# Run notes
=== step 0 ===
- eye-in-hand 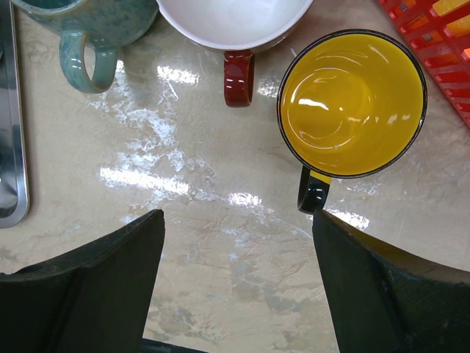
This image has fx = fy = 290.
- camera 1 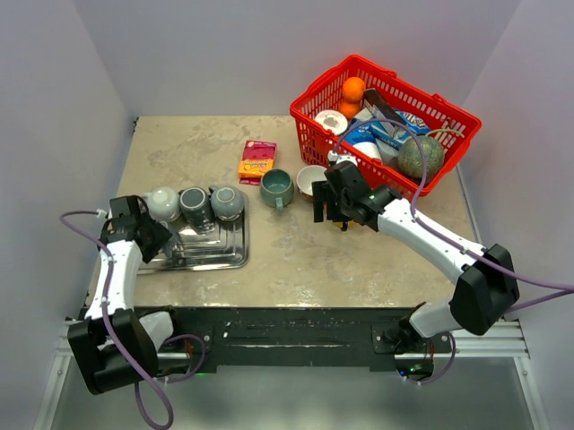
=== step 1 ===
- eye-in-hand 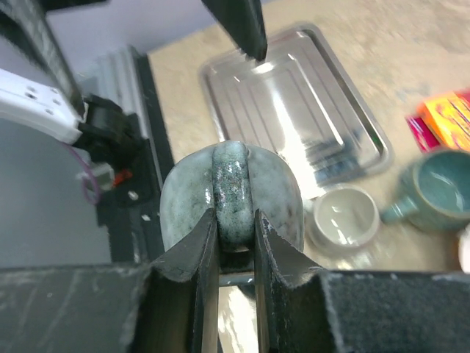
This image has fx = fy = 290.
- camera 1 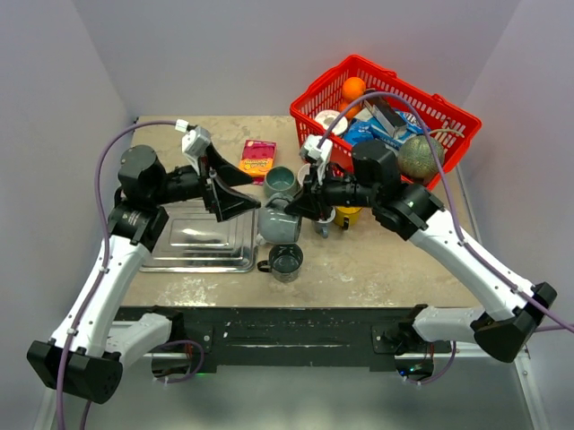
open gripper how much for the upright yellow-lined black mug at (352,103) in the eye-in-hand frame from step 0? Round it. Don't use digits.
nine centimetres

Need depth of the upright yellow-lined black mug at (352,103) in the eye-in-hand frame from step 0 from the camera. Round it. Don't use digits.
twenty-four centimetres

